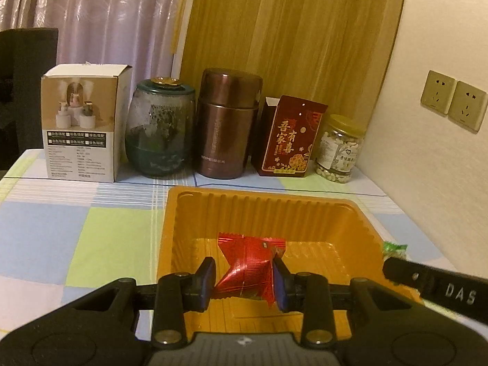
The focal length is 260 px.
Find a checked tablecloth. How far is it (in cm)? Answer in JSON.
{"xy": [61, 230], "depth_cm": 28.1}
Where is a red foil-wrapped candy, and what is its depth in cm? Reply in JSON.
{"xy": [247, 267], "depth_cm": 14.1}
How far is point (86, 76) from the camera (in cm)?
28.9
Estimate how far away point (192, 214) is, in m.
0.32
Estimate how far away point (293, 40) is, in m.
0.46
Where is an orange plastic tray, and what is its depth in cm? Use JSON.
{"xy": [268, 203], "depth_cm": 33.8}
